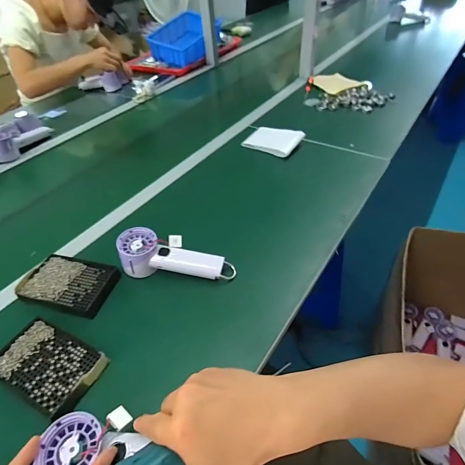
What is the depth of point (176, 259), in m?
0.485
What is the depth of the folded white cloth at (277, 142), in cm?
80.4
